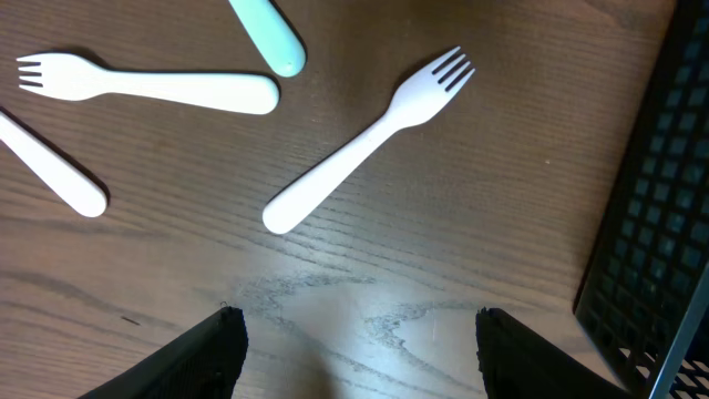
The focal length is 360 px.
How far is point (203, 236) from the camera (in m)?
0.24
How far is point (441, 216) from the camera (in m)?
0.23
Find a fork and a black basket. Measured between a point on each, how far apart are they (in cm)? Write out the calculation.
Fork: at (424, 93), depth ~ 20.7 cm
Black basket: at (644, 300), depth ~ 18.3 cm
Gap in the image plane ~ 15.6 cm
Depth gap = 20.7 - 18.3 = 2.4 cm
Total distance = sqrt(gap in the image plane**2 + depth gap**2) = sqrt(15.6**2 + 2.4**2) = 15.8 cm
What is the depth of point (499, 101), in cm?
21.5
